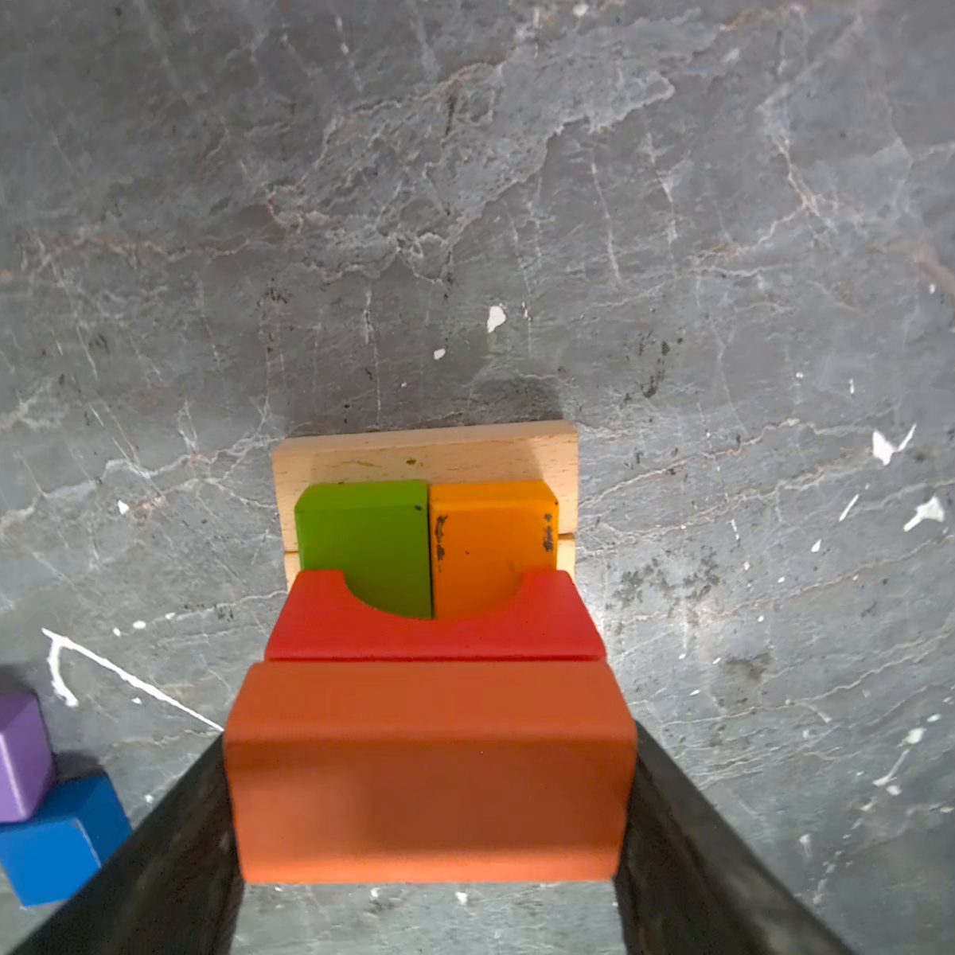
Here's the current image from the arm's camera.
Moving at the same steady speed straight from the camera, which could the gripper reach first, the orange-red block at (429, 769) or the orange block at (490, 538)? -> The orange-red block.
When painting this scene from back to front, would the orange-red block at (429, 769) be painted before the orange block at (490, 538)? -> No.
